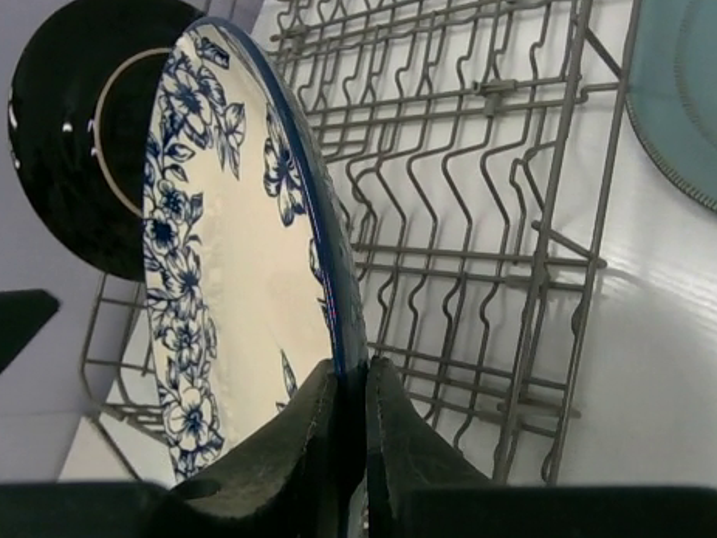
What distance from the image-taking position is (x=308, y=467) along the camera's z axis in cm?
8.6

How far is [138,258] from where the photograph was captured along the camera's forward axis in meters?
0.458

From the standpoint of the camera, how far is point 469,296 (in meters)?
0.397

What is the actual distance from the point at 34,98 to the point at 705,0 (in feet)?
1.345

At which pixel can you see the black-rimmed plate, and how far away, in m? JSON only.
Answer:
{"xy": [67, 132], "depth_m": 0.418}

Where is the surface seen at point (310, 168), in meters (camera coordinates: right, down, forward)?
(-0.011, -0.022, 0.137)

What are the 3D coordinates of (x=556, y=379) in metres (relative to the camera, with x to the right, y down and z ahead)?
(0.114, 0.063, 0.346)

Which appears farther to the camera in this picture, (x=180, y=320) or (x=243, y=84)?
(x=180, y=320)

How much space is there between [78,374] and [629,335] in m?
0.592

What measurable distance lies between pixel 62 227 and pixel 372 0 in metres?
0.312

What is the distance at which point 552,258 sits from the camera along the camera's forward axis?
1.189ft

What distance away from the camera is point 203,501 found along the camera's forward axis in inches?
2.60

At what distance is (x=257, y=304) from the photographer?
0.218 m

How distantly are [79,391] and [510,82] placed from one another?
572 millimetres

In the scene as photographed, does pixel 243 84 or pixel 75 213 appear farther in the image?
pixel 75 213

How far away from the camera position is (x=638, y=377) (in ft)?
1.047

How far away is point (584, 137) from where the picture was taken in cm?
37.0

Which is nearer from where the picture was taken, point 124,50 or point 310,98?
point 124,50
